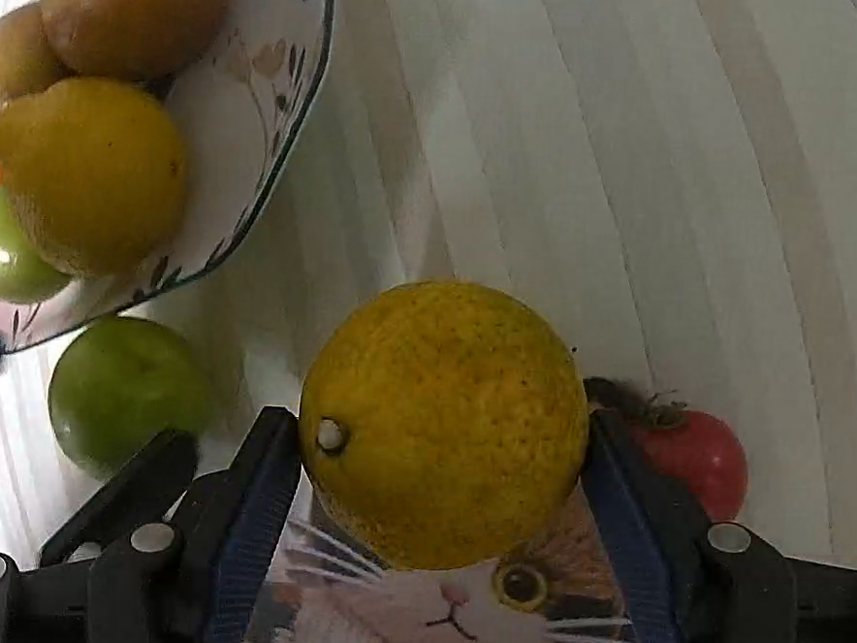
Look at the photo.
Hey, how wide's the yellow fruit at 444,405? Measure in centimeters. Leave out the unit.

5.1

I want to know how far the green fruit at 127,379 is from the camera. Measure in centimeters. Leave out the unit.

15.7

